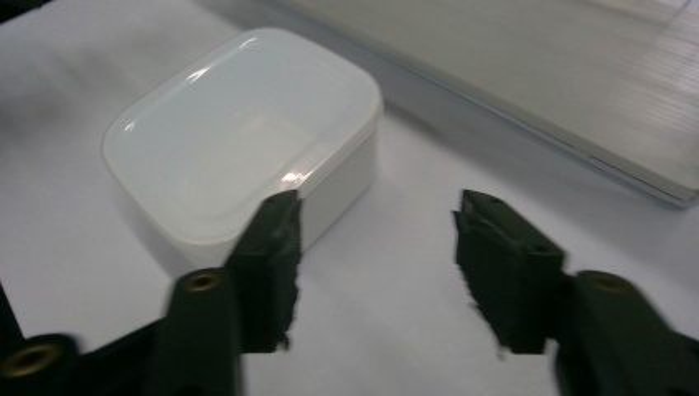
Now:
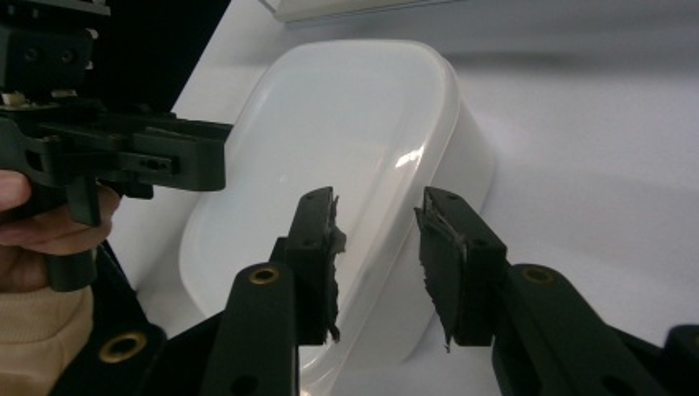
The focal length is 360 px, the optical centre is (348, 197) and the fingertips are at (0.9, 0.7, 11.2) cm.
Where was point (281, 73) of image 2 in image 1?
[252, 41]
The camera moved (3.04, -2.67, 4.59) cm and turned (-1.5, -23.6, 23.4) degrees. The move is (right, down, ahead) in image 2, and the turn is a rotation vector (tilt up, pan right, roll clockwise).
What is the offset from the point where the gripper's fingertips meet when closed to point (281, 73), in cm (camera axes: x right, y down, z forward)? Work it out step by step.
Match in image 1: (252, 41)
Lens distortion: small
Without the rotation = (252, 41) rotated by (1.5, 23.6, -23.4) degrees = (345, 58)
Shift in x = 345 − 281 = 64 px
Pixels from centre = 345 − 348 = -3 px
Depth = (focal length × move right − pixels from centre × move ahead) / shift = (360 × 3.04 − (-3) × 4.59) / 64 = (1094.4 − (-13.77)) / 64 = 1108.17 / 64 = 17.3 cm
Right of the camera = (x − centre x) × depth / focal length = (281 − 348) × 17.3 / 360 = -3.2 cm
Down from the camera = (y − centre y) × depth / focal length = (73 − 197) × 17.3 / 360 = -6.0 cm
From the fingertips = (right, down, depth) − fingertips = (-3.2, -6.0, 17.3) − (0.9, 0.7, 11.2) = (-4.1, -6.7, 6.1) cm
Is that point where the fingertips would close? no
